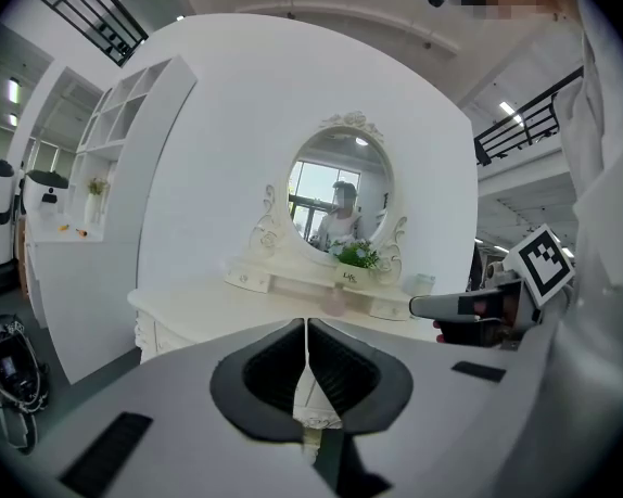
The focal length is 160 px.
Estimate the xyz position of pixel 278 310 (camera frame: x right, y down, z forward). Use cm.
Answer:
(-9.8, 18.7, 47.3)

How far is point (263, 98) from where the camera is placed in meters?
0.632

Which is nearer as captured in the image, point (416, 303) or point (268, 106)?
point (416, 303)

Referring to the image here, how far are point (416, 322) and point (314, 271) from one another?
45.9cm

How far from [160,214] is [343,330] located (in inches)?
41.37

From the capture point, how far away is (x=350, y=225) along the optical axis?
0.675 metres

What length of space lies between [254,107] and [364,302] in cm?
103.7

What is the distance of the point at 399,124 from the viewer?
625mm

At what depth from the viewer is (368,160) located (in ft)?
2.172

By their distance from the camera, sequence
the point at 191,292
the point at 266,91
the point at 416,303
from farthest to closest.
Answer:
the point at 266,91 → the point at 191,292 → the point at 416,303

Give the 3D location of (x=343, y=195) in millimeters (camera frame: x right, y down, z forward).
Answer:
(138, -227, 672)

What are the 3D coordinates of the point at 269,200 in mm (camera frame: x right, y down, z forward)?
(-171, -200, 640)

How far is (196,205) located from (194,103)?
2.288ft

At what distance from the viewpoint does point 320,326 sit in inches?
3.89

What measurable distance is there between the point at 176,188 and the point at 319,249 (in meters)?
0.806

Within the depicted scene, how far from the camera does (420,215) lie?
65.2cm

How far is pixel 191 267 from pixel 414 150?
3.999ft

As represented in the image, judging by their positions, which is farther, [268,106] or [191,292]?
[268,106]

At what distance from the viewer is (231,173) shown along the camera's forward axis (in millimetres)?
673

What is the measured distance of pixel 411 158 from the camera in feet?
2.085

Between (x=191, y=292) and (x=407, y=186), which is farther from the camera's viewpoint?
(x=407, y=186)

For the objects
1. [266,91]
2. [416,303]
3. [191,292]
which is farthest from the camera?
[266,91]

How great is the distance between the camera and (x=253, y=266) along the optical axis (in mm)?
558
